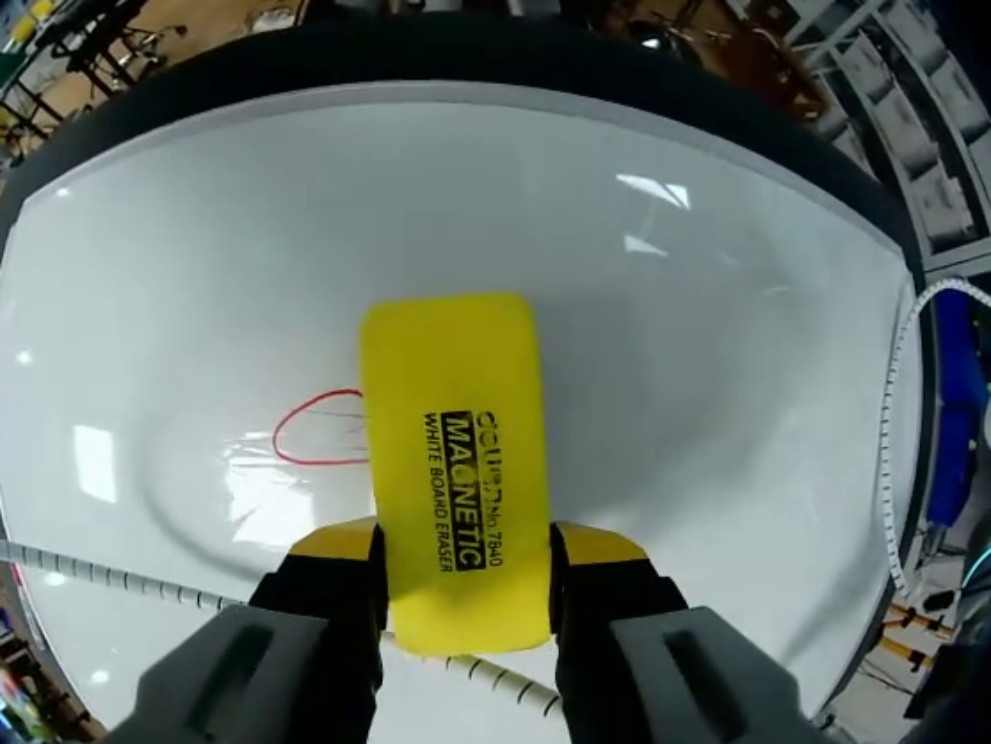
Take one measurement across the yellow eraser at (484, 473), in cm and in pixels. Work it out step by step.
Actual size ≈ 4.6 cm
Edge pixels: (373, 481), (545, 469)
Apparent size = √((545 - 373)² + (481 - 469)²) = 172 px
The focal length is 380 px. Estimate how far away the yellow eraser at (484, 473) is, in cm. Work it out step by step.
Depth = focal length × actual size / apparent size = 380 × 4.6 / 172 = 10.2 cm
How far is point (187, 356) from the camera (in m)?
0.127
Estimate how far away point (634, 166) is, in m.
0.142
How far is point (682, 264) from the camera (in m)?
0.140
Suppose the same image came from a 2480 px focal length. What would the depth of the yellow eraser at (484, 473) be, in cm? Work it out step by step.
Depth = focal length × actual size / apparent size = 2480 × 4.6 / 172 = 66.3 cm
